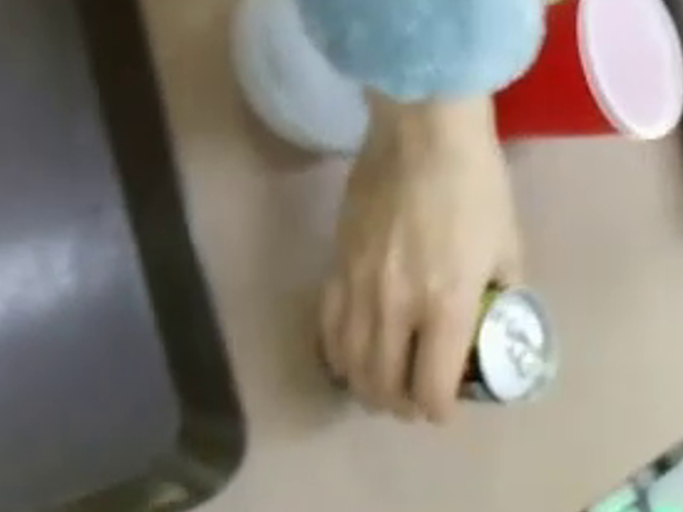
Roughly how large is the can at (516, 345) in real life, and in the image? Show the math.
Physical size ~ 5.3 cm
Edges: (502, 404), (530, 291)
Size in the image = sqrt((530 - 502)**2 + (404 - 291)**2) = 116 px
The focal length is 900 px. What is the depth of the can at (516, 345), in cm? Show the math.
Depth = focal length * physical size / size in the image = 900 * 5.3 / 116 = 41.1 cm
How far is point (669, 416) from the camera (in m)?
0.72
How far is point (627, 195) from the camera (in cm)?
67.5
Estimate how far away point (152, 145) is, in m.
0.39
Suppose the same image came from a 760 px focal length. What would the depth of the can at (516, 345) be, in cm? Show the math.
Depth = focal length * physical size / size in the image = 760 * 5.3 / 116 = 34.7 cm
